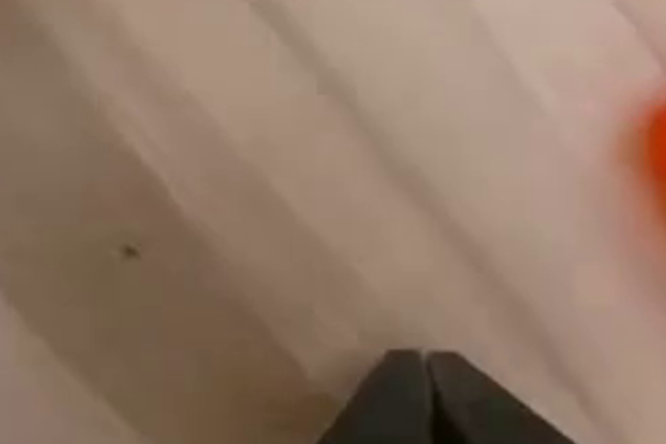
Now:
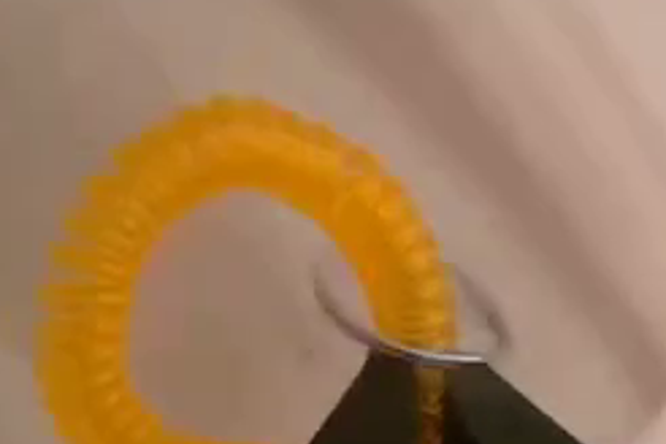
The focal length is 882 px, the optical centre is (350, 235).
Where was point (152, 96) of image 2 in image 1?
out of view
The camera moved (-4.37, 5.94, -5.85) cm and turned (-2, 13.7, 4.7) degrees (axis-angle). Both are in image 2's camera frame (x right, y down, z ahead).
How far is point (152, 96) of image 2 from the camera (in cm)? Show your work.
Same point in image 1: out of view, so can't triangulate
Estimated depth ≈ 14.3 cm
